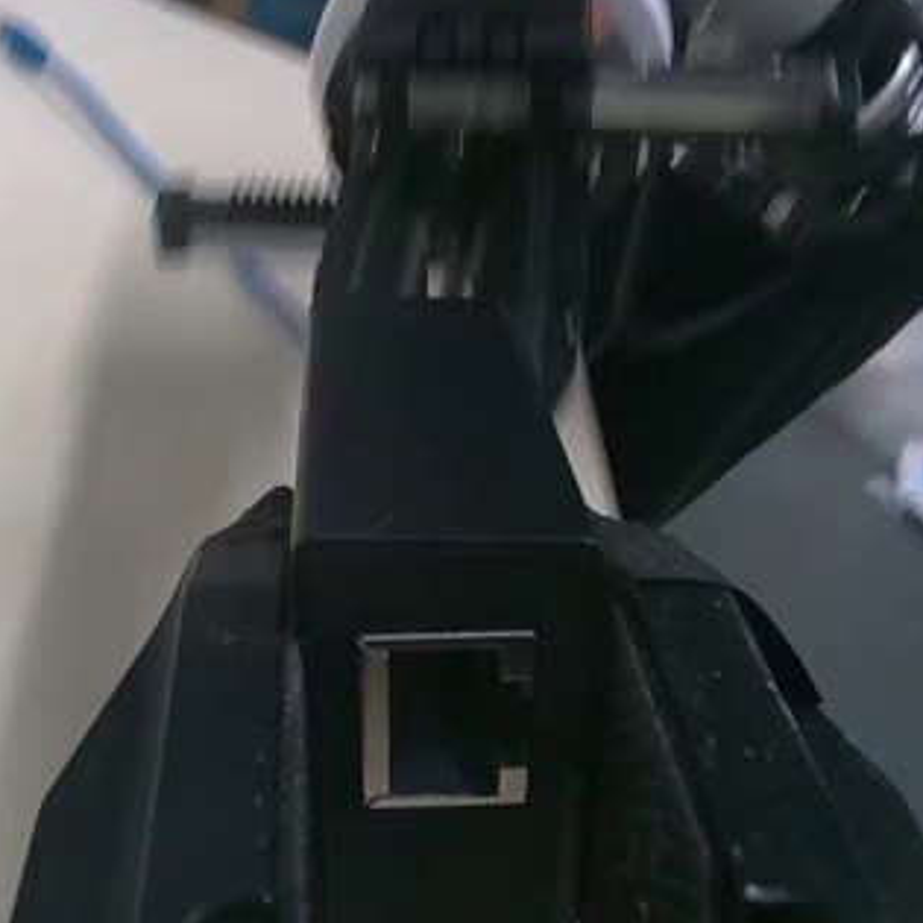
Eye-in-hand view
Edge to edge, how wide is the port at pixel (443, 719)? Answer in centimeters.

1.1 centimeters.

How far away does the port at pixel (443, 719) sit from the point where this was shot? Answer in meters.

0.075 meters.

